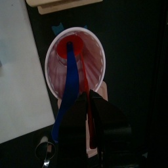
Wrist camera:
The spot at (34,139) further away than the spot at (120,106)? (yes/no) no
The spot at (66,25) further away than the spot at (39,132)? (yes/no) no
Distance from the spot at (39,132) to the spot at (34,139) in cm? 2.3 cm
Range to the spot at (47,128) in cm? 31.9 cm
